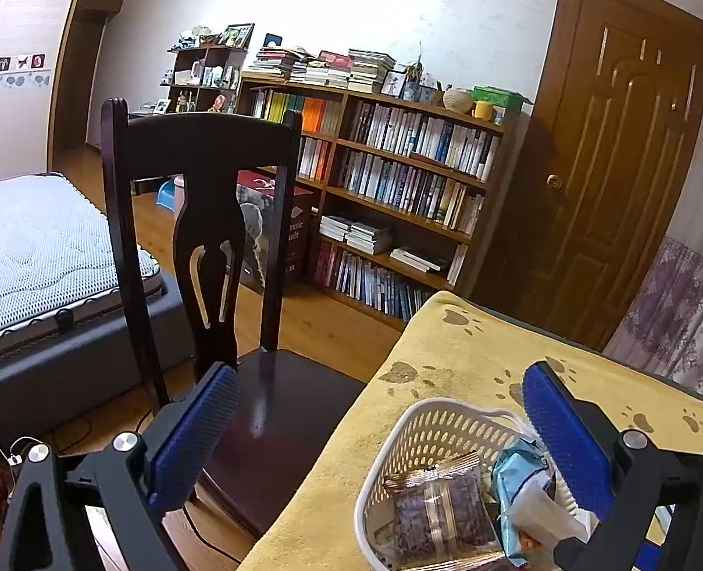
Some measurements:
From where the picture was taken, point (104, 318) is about 93 centimetres away.
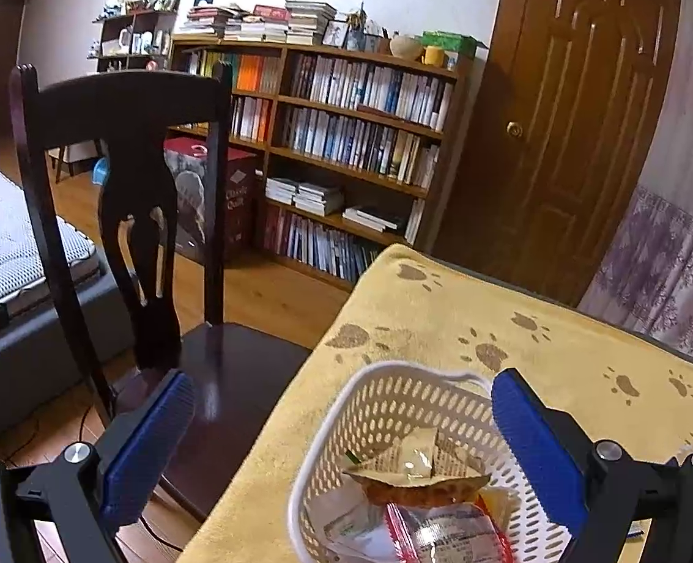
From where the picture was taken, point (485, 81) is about 141 centimetres away.
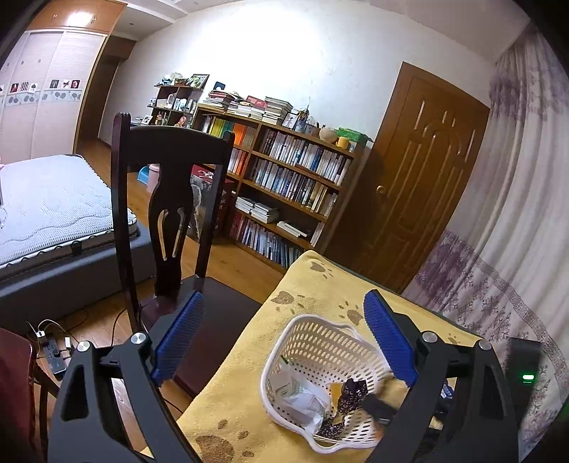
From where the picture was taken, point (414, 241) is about 156 centimetres away.
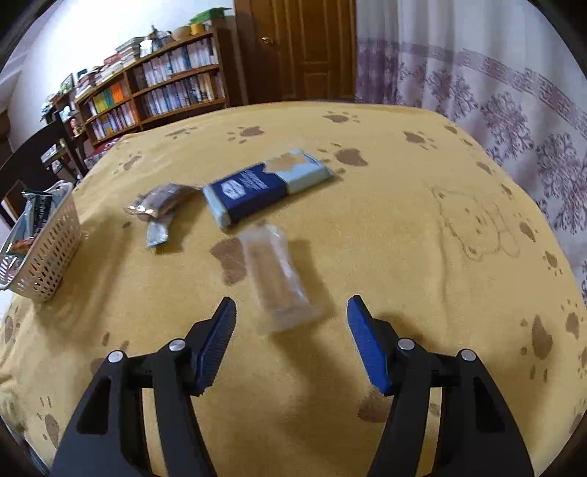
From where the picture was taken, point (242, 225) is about 19 centimetres away.
